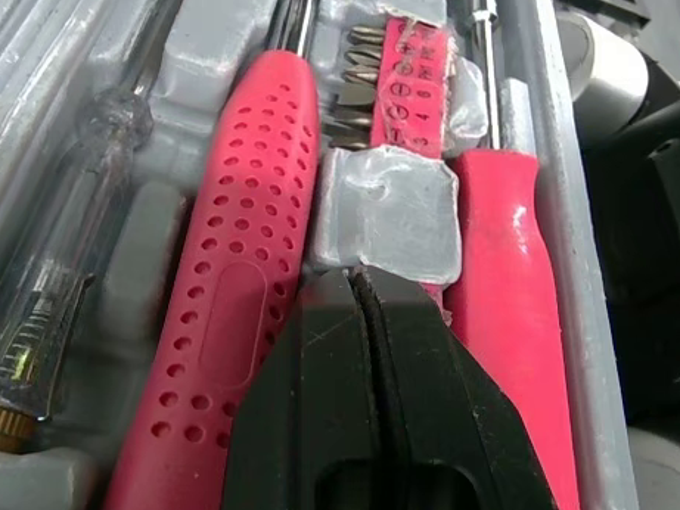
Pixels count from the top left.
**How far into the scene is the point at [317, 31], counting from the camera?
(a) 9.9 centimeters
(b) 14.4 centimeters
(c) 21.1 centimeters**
(b) 14.4 centimeters

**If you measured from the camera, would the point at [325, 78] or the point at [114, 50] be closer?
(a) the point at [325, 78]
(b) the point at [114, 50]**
(b) the point at [114, 50]

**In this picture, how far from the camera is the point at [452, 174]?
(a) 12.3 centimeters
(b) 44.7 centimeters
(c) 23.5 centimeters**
(a) 12.3 centimeters

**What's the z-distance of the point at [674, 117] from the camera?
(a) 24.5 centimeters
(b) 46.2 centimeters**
(a) 24.5 centimeters

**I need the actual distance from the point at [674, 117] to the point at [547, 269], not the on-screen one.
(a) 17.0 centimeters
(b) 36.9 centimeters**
(a) 17.0 centimeters

